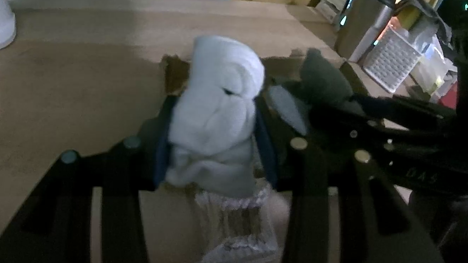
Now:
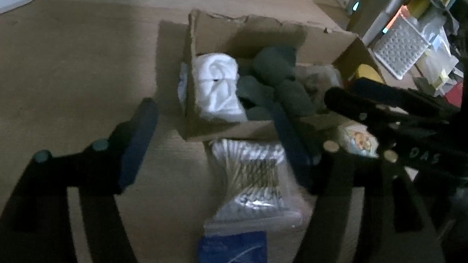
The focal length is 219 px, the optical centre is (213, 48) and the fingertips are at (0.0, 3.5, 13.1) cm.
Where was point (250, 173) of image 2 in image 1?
[232, 223]
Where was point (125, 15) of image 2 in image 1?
[104, 55]
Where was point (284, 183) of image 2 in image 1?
[268, 226]
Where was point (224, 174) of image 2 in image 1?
[206, 225]
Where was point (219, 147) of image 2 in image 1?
[201, 196]
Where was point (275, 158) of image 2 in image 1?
[258, 205]
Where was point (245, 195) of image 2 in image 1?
[228, 243]
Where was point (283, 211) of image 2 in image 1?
[268, 253]
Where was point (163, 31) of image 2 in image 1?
[141, 71]
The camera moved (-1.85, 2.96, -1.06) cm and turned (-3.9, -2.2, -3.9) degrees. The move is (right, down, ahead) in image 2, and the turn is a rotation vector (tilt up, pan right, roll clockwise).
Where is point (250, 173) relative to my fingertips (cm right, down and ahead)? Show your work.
In image 1: (232, 223)
Lens distortion: too large to triangulate
Depth by eye ≈ 15.6 cm
Right of the camera ≈ 3.0 cm
Down from the camera ≈ 10.3 cm
Offset = (right, down, depth) - fingertips = (3.0, 10.3, 15.6) - (0.0, 3.5, 13.1) = (3.0, 6.8, 2.5) cm
If I closed now, would that point be between the fingertips? no
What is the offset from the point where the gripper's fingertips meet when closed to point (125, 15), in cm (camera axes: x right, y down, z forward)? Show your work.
In image 1: (104, 55)
Lens distortion: too large to triangulate
Depth by eye ≈ 29.5 cm
Right of the camera ≈ -12.7 cm
Down from the camera ≈ -4.7 cm
Offset = (right, down, depth) - fingertips = (-12.7, -4.7, 29.5) - (0.0, 3.5, 13.1) = (-12.7, -8.2, 16.4) cm
If I closed now, would that point be between the fingertips? no
